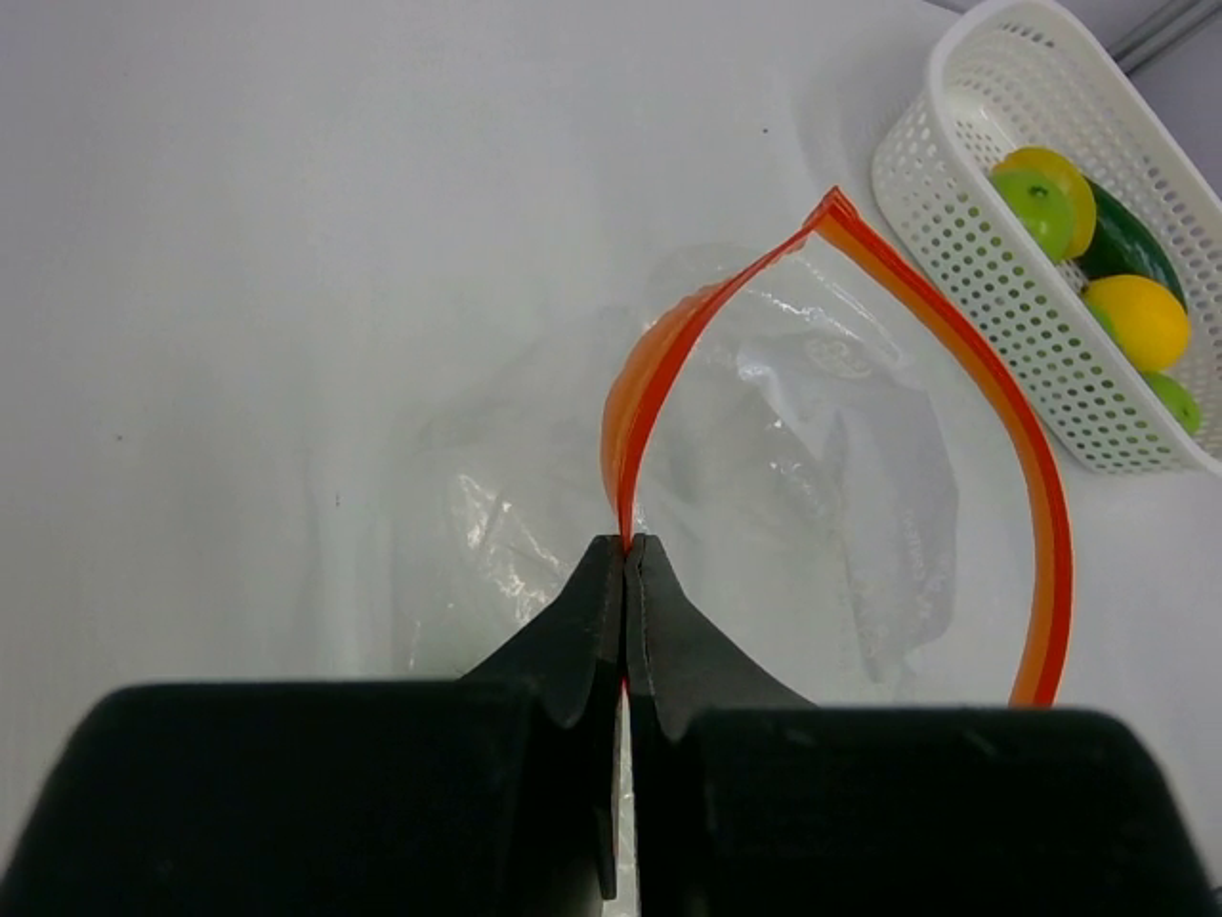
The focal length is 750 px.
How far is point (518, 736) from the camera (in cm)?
3.7
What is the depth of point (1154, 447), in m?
0.475
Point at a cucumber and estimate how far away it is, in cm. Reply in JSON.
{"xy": [1127, 247], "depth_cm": 57.1}
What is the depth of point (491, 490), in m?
0.351
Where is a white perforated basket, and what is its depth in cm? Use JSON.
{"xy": [1016, 77], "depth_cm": 58.5}
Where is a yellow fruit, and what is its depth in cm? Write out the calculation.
Position in the image: (1152, 329)
Opposite edges: (1114, 278), (1175, 360)
Apparent size = √((1175 - 1114)² + (360 - 278)²) = 102 px
Real size ≈ 7.6 cm
Distance = focal length × real size / apparent size = 750 × 7.6 / 102 = 55.9 cm
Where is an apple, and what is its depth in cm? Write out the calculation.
Position in the image: (1037, 201)
Opposite edges: (1014, 171), (1070, 244)
Apparent size = √((1070 - 1014)² + (244 - 171)²) = 92 px
Real size ≈ 6.0 cm
Distance = focal length × real size / apparent size = 750 × 6.0 / 92 = 48.9 cm
